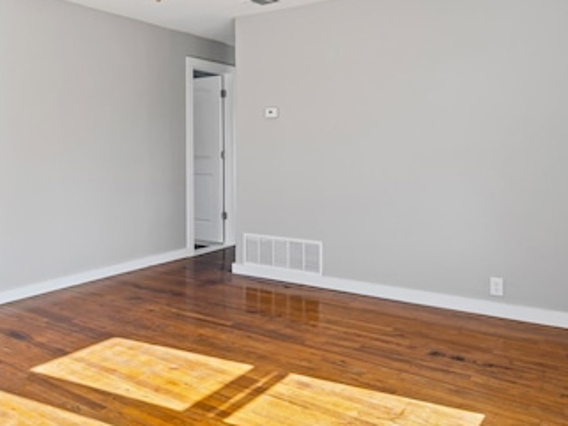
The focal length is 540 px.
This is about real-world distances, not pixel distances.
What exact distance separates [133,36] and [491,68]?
10.6 feet

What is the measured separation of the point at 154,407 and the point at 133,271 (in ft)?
9.23

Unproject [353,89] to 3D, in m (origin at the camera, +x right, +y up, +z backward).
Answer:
(0.56, 1.05, -4.56)

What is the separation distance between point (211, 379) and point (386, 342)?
1.21m

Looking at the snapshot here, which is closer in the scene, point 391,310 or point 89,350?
point 89,350

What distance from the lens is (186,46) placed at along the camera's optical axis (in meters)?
5.78

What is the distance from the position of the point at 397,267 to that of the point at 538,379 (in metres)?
1.52

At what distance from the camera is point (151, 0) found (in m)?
4.44

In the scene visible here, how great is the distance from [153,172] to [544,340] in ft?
12.0

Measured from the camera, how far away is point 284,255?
200 inches

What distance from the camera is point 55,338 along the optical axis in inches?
135

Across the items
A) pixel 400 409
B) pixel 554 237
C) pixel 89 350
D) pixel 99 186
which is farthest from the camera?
pixel 99 186

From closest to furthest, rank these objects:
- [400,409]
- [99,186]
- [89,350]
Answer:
[400,409], [89,350], [99,186]

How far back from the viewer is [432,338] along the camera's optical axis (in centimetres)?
370

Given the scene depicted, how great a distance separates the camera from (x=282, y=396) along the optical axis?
2.78 meters

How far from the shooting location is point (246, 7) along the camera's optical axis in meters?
4.72

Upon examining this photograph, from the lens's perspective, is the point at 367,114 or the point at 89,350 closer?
the point at 89,350

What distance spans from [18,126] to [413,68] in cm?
318

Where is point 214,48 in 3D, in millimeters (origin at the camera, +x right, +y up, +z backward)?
(-839, 1980, -6262)

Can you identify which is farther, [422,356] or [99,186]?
[99,186]

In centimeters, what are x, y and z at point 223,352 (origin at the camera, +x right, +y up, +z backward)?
(-38, -83, -333)

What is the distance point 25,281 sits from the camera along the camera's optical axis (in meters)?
4.29

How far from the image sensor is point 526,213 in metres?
4.01
